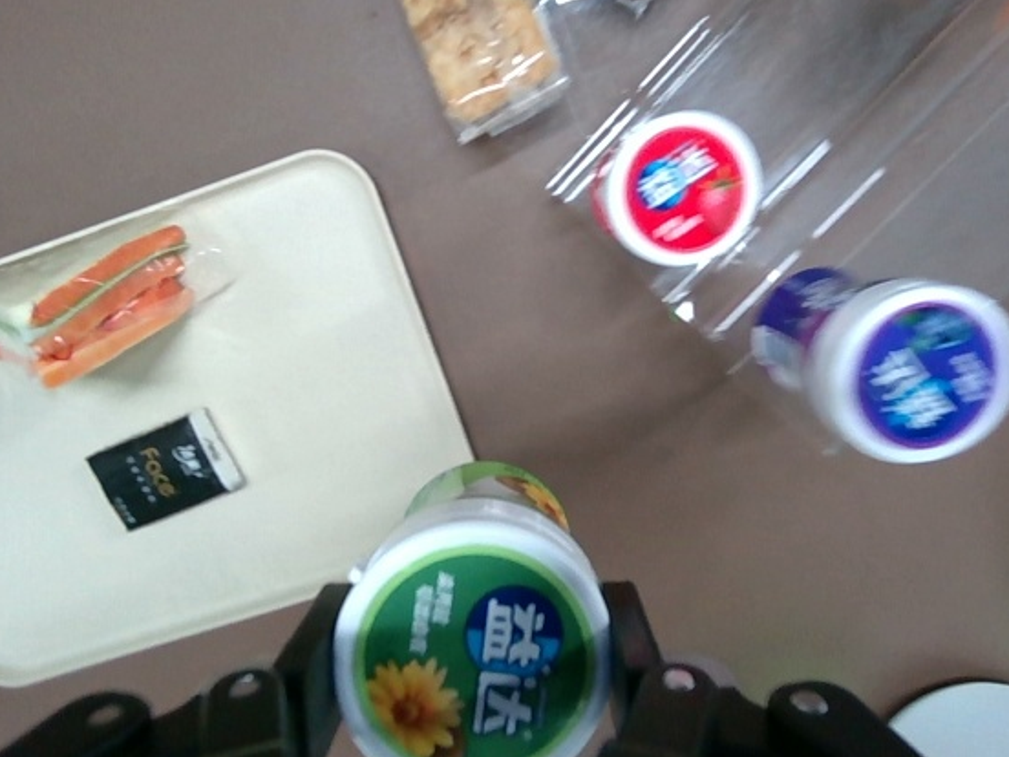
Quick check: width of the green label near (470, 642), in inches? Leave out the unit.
1.7
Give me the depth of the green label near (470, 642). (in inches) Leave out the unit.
5.2
